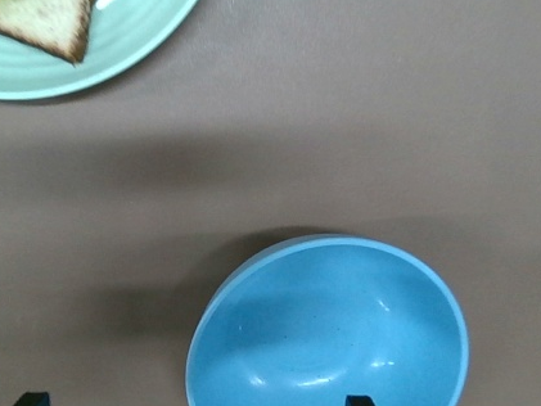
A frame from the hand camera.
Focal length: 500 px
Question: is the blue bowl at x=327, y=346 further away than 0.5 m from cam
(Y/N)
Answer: N.

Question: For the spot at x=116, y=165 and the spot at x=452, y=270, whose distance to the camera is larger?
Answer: The spot at x=452, y=270, I'd say.

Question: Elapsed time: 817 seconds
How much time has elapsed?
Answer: The elapsed time is 817 seconds.

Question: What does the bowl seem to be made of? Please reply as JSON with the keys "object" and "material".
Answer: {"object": "bowl", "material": "glossy plastic or glazed ceramic"}

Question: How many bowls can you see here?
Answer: Just one.

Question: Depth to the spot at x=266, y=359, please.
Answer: About 0.274 m.

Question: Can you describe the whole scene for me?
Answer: An empty, shiny blue bowl sits near the bottom of a plain grayish-brown surface. In the top left corner, part of a mint green plate holds what looks like a slice of bread, and soft shadows fall across the surface. Small dark tips poke in at the bottom edge, probably the gripper's fingers.

